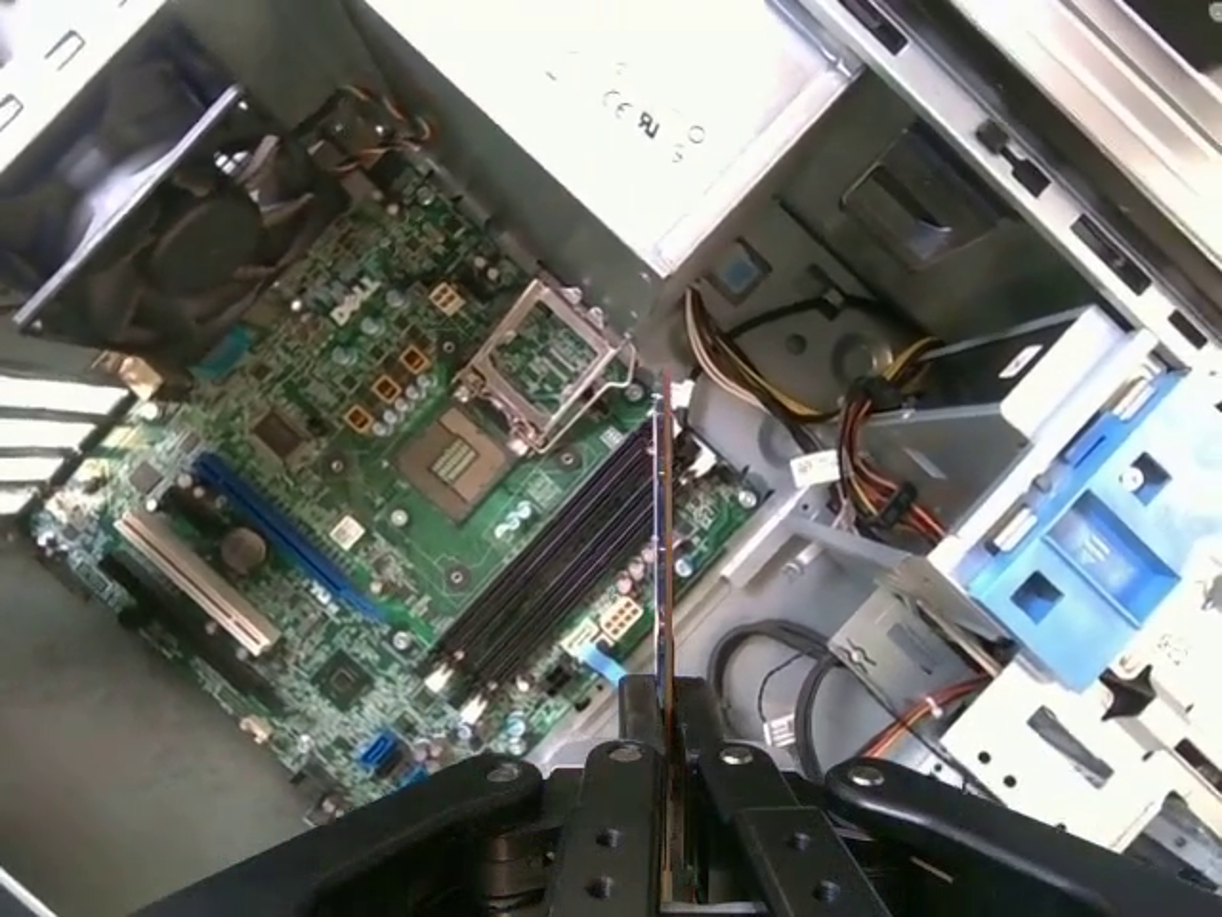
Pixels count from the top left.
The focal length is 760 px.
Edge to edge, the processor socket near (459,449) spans 4.1 centimetres.
